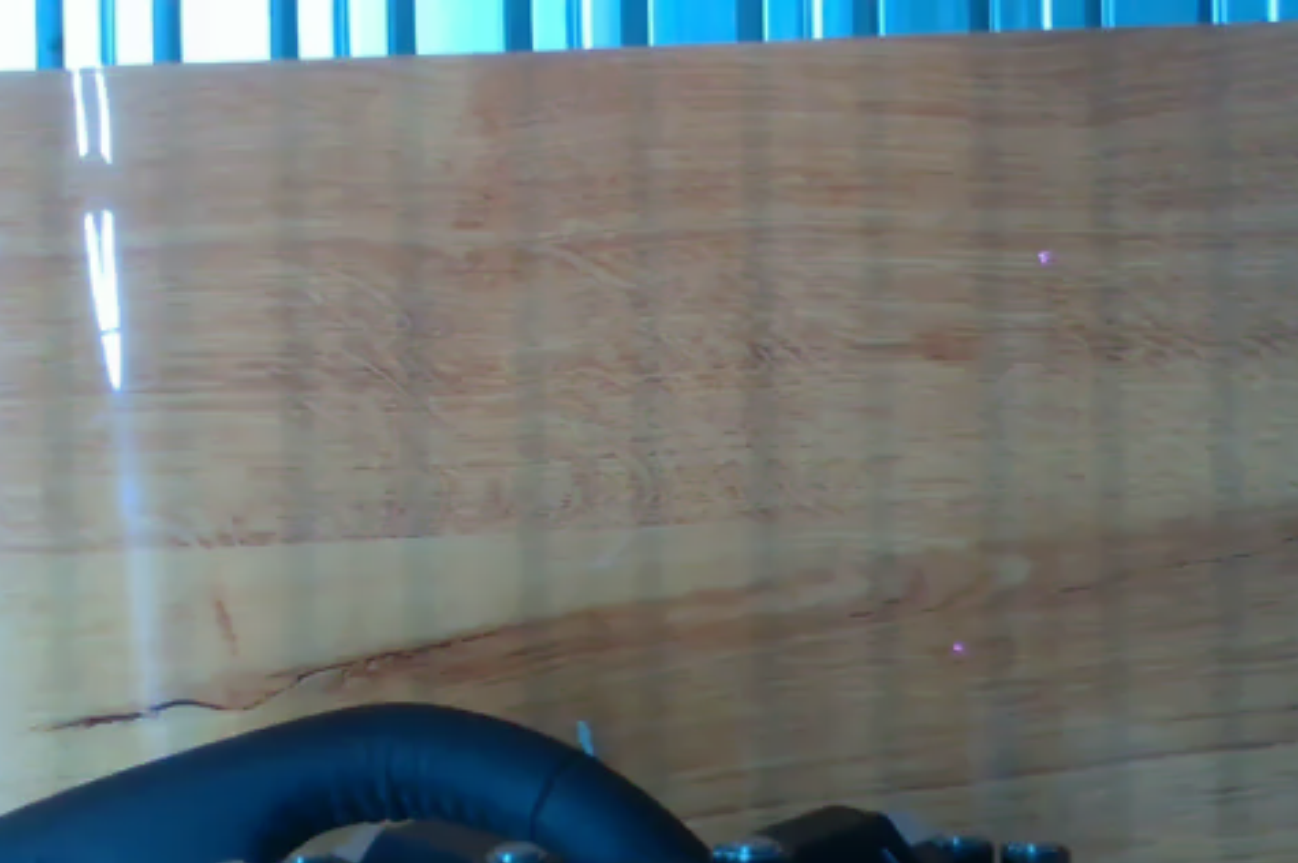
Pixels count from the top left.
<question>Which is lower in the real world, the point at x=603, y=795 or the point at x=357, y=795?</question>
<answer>The point at x=357, y=795.</answer>
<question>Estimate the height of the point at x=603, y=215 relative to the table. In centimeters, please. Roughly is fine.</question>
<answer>0cm.</answer>
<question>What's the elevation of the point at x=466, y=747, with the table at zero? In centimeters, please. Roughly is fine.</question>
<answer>10cm.</answer>
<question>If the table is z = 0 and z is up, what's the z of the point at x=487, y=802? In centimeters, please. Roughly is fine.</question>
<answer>10cm.</answer>
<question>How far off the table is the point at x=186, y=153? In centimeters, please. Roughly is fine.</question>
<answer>0cm.</answer>
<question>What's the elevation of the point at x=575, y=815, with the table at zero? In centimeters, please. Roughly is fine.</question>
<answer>12cm.</answer>
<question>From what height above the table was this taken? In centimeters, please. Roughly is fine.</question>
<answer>43cm.</answer>
